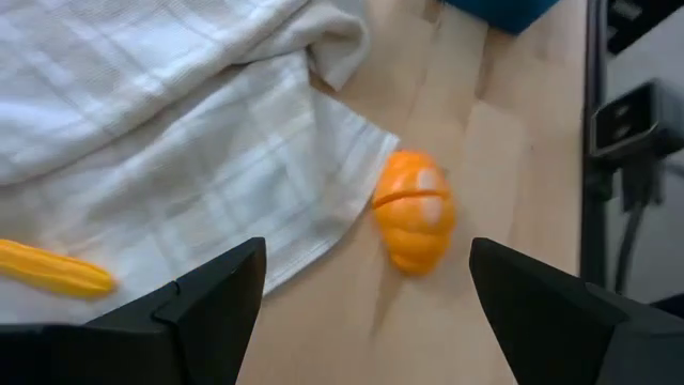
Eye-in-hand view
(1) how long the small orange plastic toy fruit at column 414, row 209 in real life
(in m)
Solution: 0.070 metres
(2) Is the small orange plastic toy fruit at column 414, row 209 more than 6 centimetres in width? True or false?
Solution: false
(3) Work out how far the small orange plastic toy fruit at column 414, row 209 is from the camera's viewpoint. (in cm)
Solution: 18.2 centimetres
